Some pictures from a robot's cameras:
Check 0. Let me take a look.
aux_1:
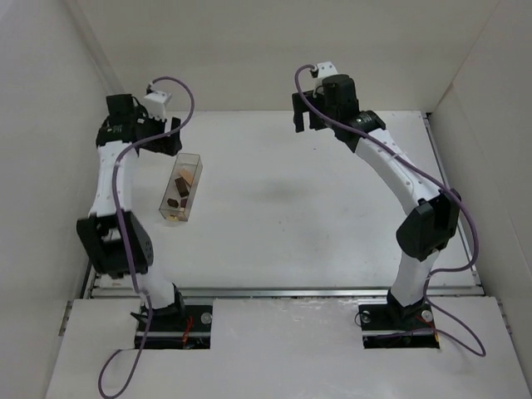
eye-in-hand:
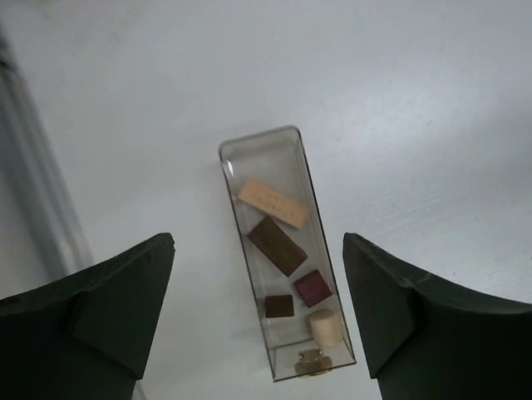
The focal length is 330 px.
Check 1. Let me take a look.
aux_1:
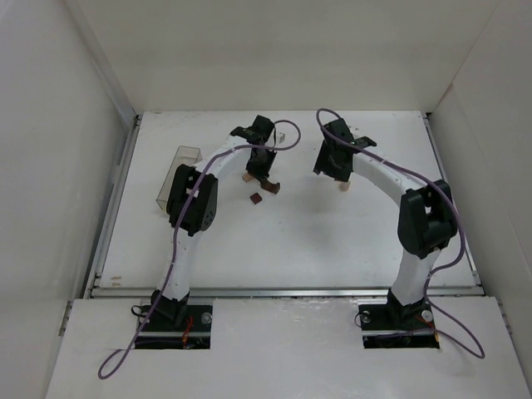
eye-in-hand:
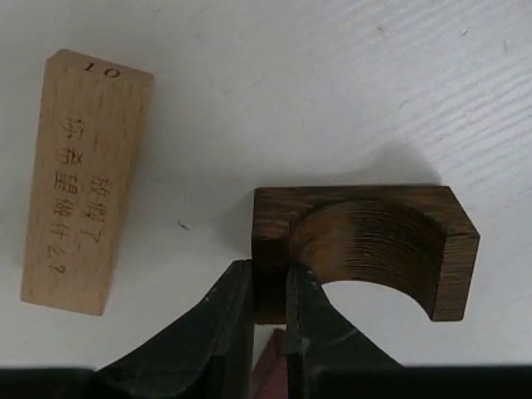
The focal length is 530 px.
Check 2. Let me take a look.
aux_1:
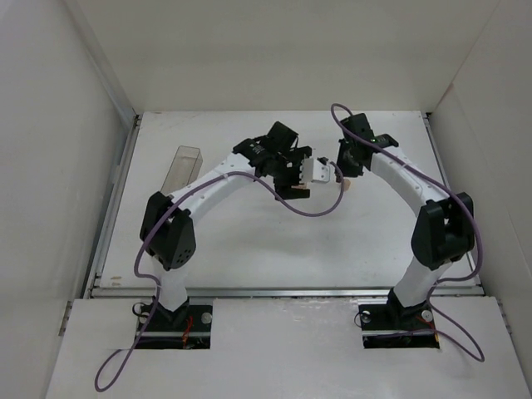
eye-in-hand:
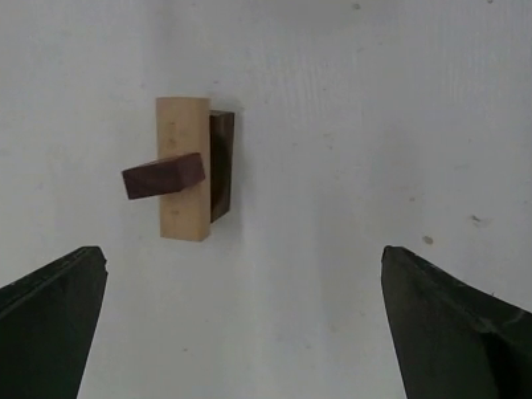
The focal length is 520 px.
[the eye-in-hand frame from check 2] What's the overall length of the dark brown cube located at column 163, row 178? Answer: 3.8 centimetres.
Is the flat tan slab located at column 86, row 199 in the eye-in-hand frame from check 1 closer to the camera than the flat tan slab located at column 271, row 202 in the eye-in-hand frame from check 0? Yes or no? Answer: Yes.
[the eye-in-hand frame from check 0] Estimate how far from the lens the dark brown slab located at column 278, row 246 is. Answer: 33.6 centimetres.
